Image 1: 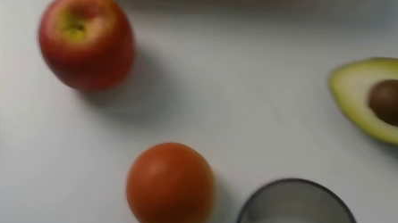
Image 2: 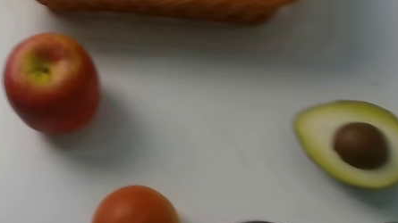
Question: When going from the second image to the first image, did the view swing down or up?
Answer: down

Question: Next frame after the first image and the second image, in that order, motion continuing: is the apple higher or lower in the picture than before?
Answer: lower

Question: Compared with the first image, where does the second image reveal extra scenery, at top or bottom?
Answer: top

